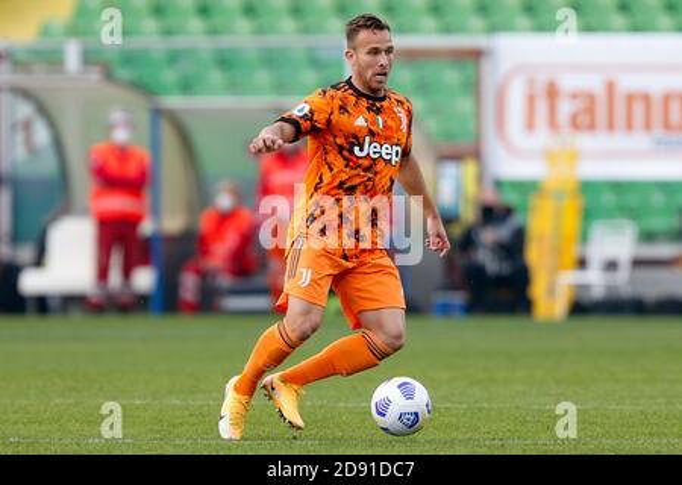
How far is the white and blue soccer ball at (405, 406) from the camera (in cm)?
771.5
